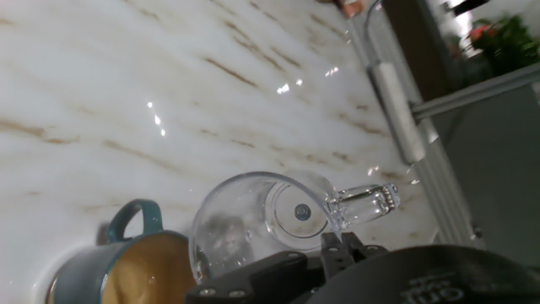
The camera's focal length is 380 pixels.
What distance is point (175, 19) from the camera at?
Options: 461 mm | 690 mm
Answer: 461 mm
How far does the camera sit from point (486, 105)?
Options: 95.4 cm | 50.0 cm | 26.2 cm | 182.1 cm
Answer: 182.1 cm
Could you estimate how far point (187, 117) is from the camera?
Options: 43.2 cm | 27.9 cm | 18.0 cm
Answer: 43.2 cm
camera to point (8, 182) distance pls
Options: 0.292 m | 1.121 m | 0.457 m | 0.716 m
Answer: 0.292 m
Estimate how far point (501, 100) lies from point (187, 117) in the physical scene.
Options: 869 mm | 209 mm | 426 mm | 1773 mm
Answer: 1773 mm
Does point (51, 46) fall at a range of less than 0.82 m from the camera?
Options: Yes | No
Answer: Yes
